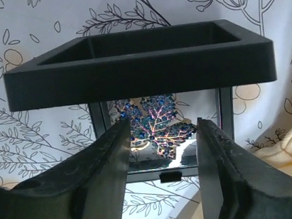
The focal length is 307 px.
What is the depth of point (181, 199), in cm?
18.0
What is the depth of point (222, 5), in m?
0.139
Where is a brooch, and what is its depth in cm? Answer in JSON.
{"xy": [157, 120], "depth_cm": 15.0}
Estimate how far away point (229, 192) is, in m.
0.071
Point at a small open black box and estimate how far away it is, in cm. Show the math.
Location: (138, 63)
Edge pixels: (3, 79), (273, 48)
Apparent span = sqrt((273 - 3)^2 + (79 - 48)^2) = 272 px
True span ≈ 7.0 cm
Distance = focal length * true span / apparent span = 307 * 7.0 / 272 = 7.9 cm
